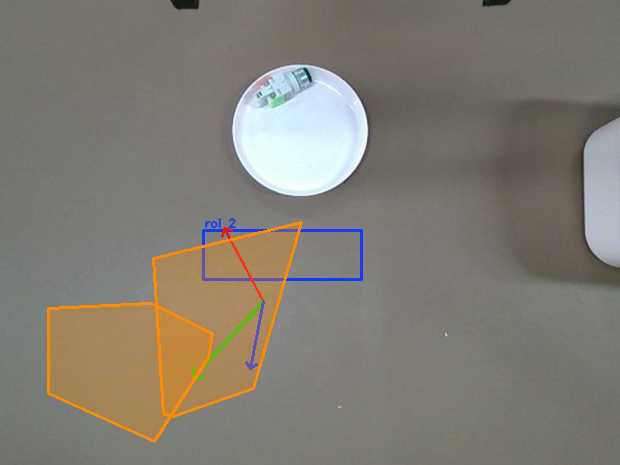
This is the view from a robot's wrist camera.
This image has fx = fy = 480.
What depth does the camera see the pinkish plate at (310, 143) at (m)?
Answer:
0.67
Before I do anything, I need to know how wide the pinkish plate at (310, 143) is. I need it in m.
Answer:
0.19
